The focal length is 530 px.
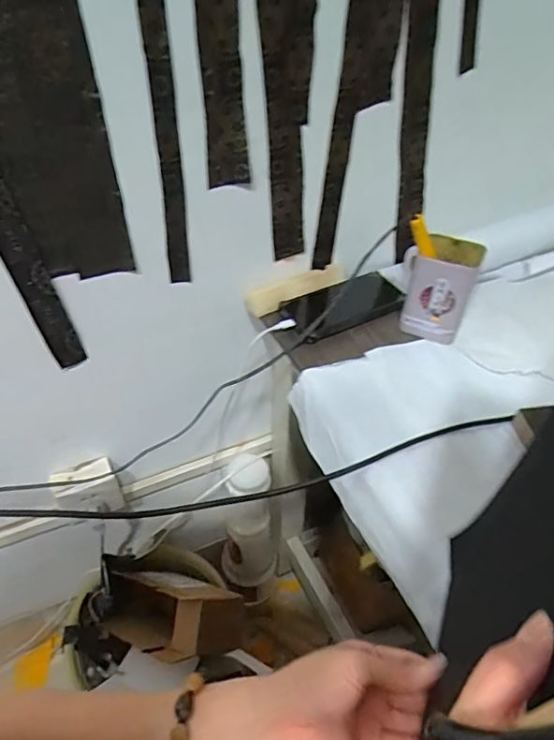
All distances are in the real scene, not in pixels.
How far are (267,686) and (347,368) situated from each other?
0.35 m

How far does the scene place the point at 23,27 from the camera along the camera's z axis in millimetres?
409

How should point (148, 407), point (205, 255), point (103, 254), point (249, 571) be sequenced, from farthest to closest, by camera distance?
point (249, 571)
point (148, 407)
point (205, 255)
point (103, 254)

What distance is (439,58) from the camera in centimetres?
60.1

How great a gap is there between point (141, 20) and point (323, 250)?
352mm

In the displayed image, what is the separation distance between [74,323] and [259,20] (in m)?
0.38

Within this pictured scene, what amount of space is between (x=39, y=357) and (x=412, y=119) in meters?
0.54

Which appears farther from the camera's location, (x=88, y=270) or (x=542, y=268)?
(x=542, y=268)

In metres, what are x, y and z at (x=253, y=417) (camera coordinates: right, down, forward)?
(-0.041, 0.081, 0.904)

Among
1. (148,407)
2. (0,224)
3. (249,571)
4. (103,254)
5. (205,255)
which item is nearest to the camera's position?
(0,224)

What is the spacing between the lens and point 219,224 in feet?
2.06

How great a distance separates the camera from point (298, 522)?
3.431 feet

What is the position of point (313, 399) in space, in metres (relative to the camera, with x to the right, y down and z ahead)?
(0.043, 0.034, 0.612)

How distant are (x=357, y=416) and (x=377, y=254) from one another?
281mm

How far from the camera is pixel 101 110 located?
19.70 inches

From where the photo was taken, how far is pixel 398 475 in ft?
1.76

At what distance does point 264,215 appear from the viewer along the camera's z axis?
64.5 centimetres

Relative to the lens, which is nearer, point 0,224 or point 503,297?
point 0,224

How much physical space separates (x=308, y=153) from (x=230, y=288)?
0.19 metres

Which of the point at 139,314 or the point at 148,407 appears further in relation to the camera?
the point at 148,407

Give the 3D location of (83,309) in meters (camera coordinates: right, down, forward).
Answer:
(-0.224, -0.070, 0.610)

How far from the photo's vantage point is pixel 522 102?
0.67 metres

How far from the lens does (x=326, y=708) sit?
353mm
